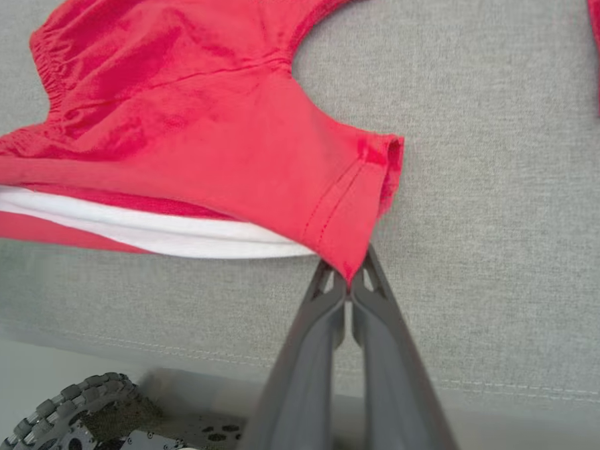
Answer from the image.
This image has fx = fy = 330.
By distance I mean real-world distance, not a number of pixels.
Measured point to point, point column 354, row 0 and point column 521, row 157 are 16 cm apart.
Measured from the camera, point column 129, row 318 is 25 cm away.
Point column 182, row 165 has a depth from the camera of 22 cm.
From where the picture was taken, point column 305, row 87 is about 23 cm away.
